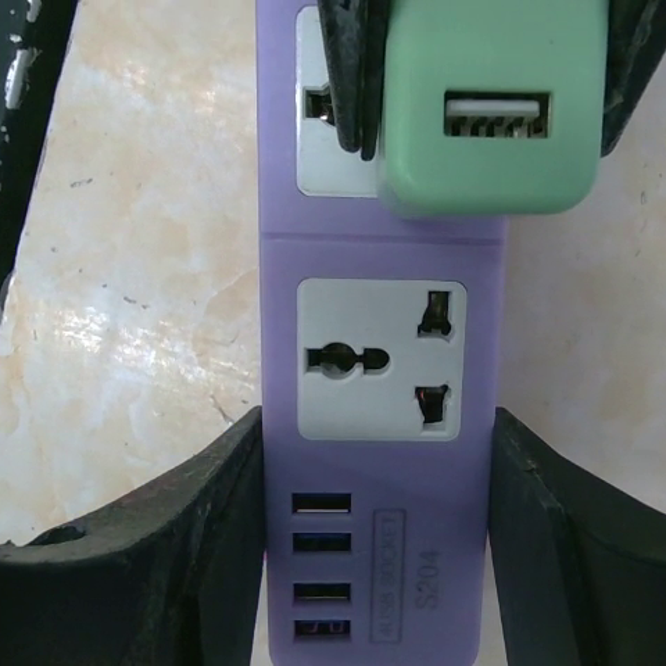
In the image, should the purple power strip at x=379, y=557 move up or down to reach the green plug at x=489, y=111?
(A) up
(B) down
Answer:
A
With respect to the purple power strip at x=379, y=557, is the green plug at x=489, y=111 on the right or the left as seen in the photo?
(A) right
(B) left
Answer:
A
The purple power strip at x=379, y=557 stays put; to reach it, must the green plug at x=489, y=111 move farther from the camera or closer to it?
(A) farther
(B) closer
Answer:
A
